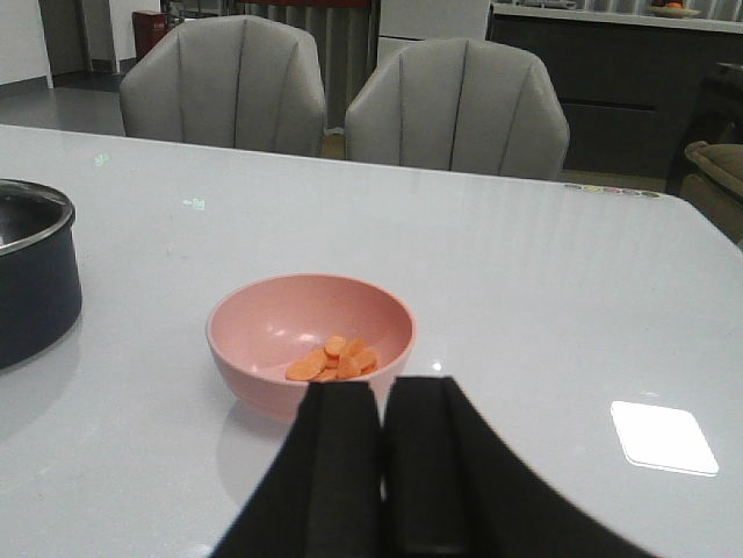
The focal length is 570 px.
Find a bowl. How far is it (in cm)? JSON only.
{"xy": [264, 326], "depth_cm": 41.2}
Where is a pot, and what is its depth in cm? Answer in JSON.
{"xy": [40, 281], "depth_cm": 39.1}
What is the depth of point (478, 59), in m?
1.248
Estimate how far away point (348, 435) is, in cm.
9.4
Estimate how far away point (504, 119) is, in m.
1.229
